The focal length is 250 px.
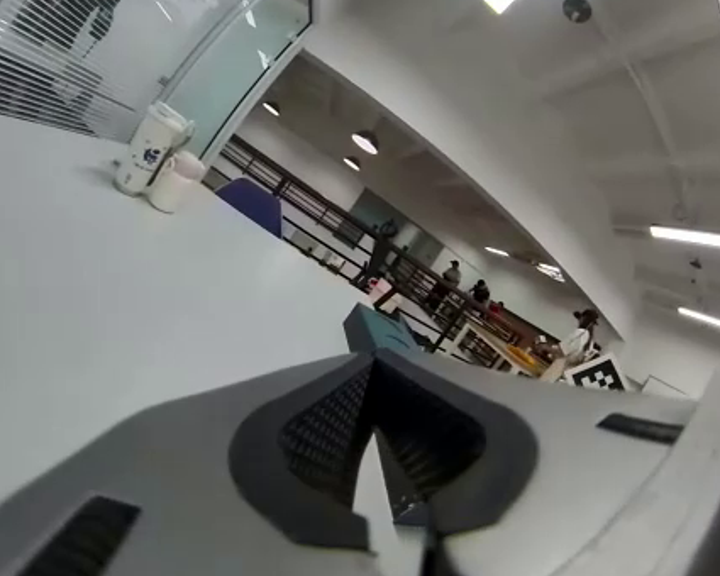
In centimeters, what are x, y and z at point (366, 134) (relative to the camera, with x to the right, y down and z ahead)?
(9.9, -217.2, 319.4)

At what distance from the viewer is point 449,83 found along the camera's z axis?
1931 mm

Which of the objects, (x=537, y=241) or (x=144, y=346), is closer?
(x=144, y=346)

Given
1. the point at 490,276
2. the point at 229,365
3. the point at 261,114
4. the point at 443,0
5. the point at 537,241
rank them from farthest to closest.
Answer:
the point at 490,276, the point at 261,114, the point at 537,241, the point at 443,0, the point at 229,365

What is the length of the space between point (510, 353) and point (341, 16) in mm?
3559

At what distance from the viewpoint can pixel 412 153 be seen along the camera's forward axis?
3910mm

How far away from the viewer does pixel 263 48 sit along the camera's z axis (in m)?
1.266

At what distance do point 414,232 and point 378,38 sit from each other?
10.406 ft

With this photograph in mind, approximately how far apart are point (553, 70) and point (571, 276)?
280.3 centimetres

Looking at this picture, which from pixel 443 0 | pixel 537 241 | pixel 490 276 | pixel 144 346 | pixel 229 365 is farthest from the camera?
pixel 490 276

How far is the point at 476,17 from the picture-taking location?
4.887 ft

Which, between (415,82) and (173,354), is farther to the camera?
(415,82)

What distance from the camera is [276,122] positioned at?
364.4 cm

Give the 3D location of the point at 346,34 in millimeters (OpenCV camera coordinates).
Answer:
(-129, -2258, 1592)

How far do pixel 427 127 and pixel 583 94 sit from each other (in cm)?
182.0

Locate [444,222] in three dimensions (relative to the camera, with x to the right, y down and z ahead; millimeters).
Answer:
(1574, -1166, 4459)

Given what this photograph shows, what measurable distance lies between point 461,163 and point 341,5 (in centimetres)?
193.1

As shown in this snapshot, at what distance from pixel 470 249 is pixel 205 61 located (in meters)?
4.825

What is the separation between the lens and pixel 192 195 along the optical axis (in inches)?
24.84

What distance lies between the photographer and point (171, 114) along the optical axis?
0.344 meters

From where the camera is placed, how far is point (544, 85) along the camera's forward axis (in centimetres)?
185.8

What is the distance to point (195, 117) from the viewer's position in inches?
51.04

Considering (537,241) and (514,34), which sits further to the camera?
(537,241)
